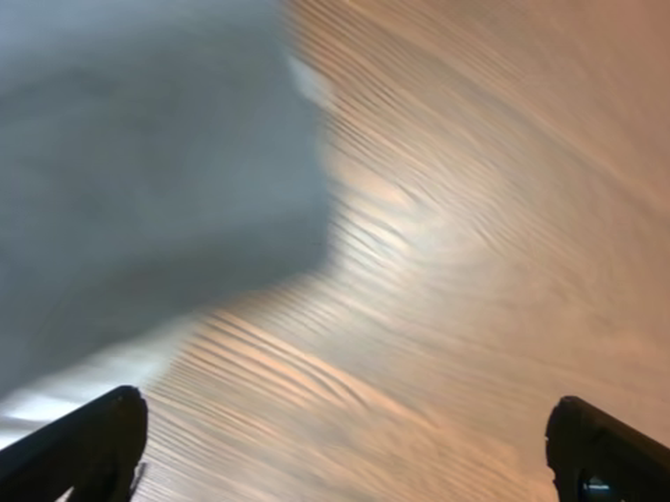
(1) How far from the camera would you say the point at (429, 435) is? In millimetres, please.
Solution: I'd estimate 320 mm.
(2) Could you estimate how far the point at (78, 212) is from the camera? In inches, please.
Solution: The camera is 10.6 in from the point at (78, 212).
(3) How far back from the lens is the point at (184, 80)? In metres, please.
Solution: Somewhere near 0.273 m.
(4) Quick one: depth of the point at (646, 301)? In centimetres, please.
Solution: Approximately 34.1 cm.
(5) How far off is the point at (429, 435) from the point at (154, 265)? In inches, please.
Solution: About 8.6 in.
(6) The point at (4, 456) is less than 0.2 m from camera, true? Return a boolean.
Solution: True
